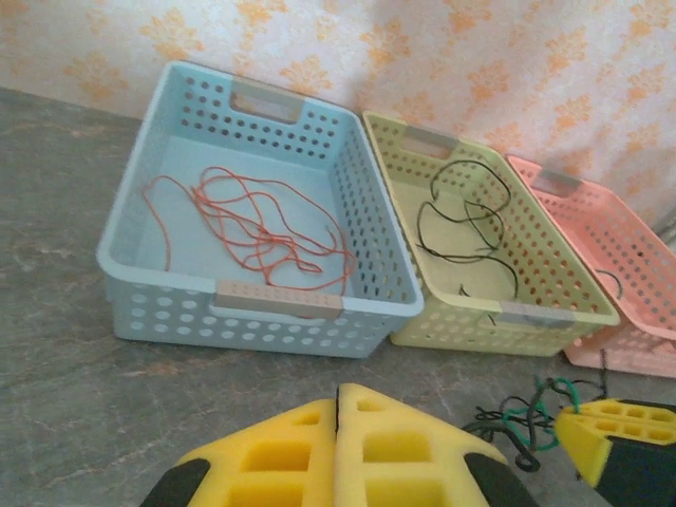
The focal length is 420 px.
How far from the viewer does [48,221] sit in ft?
1.083

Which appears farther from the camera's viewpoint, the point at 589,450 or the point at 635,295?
the point at 635,295

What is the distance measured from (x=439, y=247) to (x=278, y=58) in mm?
281

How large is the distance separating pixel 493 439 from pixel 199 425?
0.231 metres

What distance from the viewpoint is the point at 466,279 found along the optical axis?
0.471 metres

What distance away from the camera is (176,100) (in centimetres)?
43.1

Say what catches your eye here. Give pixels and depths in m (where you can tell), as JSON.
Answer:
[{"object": "blue basket", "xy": [243, 327], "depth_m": 0.284}, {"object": "orange cables", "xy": [259, 227]}, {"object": "grey tabletop", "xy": [63, 370], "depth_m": 0.258}]

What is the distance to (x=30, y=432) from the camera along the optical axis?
0.753 feet

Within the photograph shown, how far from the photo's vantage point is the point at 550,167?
2.027 feet

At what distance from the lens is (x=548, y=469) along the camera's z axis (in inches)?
13.20

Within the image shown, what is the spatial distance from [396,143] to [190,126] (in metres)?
0.250

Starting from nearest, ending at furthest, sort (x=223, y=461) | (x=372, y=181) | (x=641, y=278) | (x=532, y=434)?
1. (x=223, y=461)
2. (x=532, y=434)
3. (x=372, y=181)
4. (x=641, y=278)

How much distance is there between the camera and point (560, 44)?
1.588 ft

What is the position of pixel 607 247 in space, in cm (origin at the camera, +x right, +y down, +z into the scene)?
(41.1, -1.0, 61.6)

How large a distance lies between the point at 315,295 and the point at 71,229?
0.217m

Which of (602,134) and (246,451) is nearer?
(246,451)

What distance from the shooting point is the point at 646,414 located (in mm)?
246

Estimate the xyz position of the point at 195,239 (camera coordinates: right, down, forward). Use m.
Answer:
(-0.122, -0.014, 0.369)
